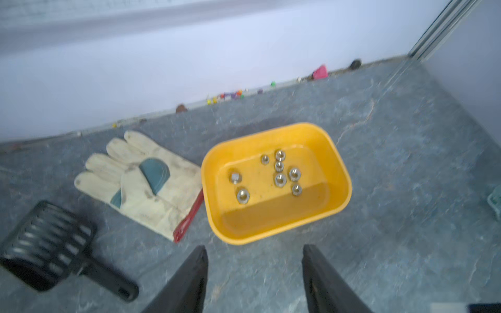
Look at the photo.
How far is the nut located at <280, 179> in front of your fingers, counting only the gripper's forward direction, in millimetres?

238 millimetres

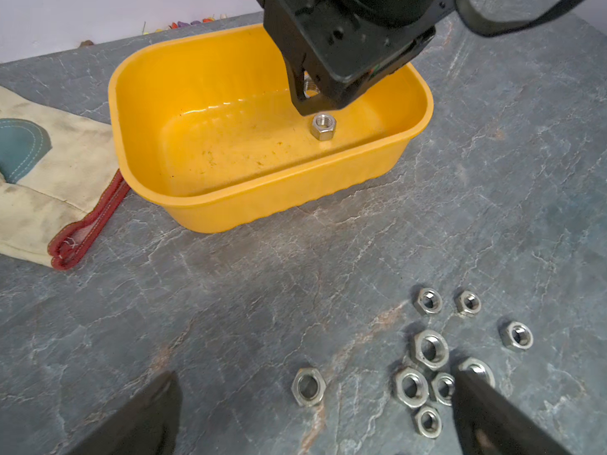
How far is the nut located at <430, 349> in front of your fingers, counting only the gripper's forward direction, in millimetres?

86 millimetres

